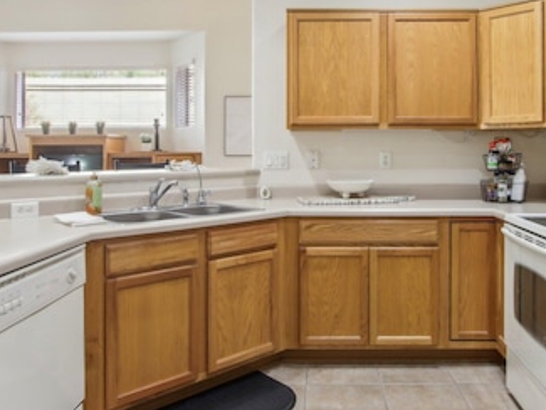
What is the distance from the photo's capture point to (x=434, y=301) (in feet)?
8.85

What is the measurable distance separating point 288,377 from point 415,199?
4.54 ft

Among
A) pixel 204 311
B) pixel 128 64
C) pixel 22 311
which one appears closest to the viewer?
pixel 22 311

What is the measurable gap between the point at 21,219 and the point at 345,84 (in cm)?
189

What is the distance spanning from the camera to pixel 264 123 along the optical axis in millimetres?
3299

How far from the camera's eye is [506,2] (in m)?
2.99

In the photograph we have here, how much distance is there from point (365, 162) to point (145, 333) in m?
1.78

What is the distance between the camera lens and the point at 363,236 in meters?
2.72

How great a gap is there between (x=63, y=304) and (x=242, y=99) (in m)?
4.74

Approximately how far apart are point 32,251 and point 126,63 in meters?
5.86

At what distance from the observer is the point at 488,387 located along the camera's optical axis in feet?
8.25

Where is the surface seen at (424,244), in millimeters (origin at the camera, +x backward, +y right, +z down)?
(-2673, 853, 215)

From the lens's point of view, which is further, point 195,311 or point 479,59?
point 479,59

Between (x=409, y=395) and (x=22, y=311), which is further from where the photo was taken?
(x=409, y=395)

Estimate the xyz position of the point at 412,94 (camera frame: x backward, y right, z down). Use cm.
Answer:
(-294, 88, -69)

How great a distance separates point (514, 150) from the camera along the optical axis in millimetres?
3105

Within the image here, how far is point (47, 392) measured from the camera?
186cm

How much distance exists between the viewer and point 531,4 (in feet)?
8.39

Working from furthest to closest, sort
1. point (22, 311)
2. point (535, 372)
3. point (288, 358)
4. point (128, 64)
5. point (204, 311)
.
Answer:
point (128, 64) > point (288, 358) > point (204, 311) > point (535, 372) > point (22, 311)

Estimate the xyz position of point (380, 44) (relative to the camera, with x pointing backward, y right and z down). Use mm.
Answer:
(-2916, 677, -1003)

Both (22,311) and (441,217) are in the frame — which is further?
(441,217)

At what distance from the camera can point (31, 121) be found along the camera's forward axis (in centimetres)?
732

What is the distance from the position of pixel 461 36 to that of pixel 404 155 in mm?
854
